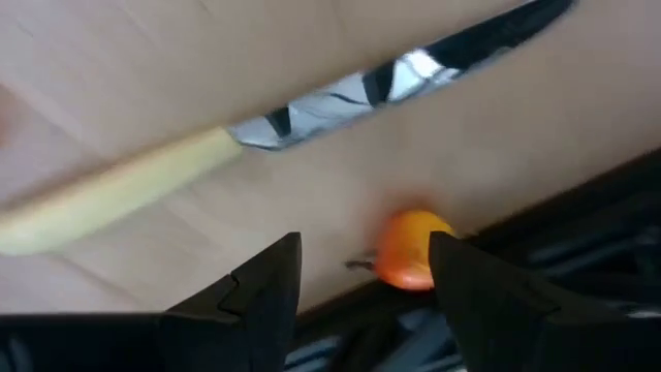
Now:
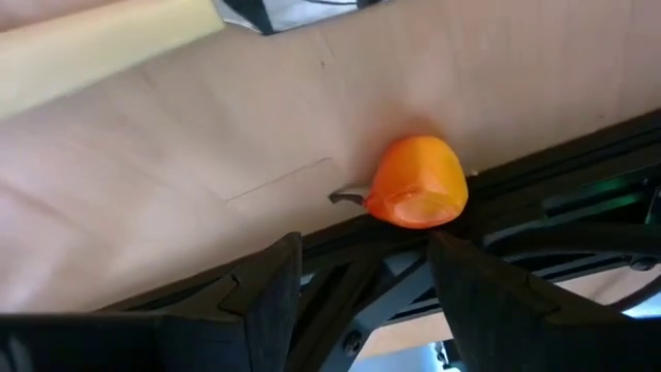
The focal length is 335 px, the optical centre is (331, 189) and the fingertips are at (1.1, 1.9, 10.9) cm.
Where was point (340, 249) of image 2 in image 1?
[358, 311]
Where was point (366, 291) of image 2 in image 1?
[387, 345]
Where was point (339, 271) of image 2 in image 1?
[360, 334]
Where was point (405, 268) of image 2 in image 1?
[418, 322]
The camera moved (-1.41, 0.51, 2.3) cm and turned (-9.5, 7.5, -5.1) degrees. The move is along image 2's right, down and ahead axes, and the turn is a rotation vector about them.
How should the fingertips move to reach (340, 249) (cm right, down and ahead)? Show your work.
Match in image 1: (358, 311)
Lens distortion: small
Corrected for the turn = (358, 311) rotated by (9.5, -7.5, 5.1) degrees = (306, 251)
Parallax in x = 306 - 340 = -34 px
Pixels from centre = 306 - 331 = -25 px
Depth = (focal length · move right - pixels from centre · move ahead) / parallax = (335 · (-1.41) - (-25) · 2.3) / (-34) = (-472.35 - (-57.5)) / (-34) = -414.85 / (-34) = 12.2 cm
Right of the camera = (x - centre x) · depth / focal length = (340 - 331) · 12.2 / 335 = 0.3 cm
Down from the camera = (y - centre y) · depth / focal length = (249 - 189) · 12.2 / 335 = 2.2 cm
Offset = (right, down, depth) - fingertips = (0.3, 2.2, 12.2) - (1.1, 1.9, 10.9) = (-0.8, 0.3, 1.3) cm
Between the fingers? maybe
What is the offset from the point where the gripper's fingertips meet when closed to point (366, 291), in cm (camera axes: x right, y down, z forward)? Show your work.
Match in image 1: (387, 345)
Lens distortion: small
Corrected for the turn = (387, 345) rotated by (9.5, -7.5, 5.1) degrees = (330, 283)
Parallax in x = 330 - 366 = -36 px
Pixels from centre = 330 - 331 = -1 px
Depth = (focal length · move right - pixels from centre · move ahead) / parallax = (335 · (-1.41) - (-1) · 2.3) / (-36) = (-472.35 - (-2.3)) / (-36) = -470.05 / (-36) = 13.1 cm
Right of the camera = (x - centre x) · depth / focal length = (366 - 331) · 13.1 / 335 = 1.4 cm
Down from the camera = (y - centre y) · depth / focal length = (291 - 189) · 13.1 / 335 = 4.0 cm
Offset = (right, down, depth) - fingertips = (1.4, 4.0, 13.1) - (1.1, 1.9, 10.9) = (0.3, 2.1, 2.2) cm
Between the fingers? no
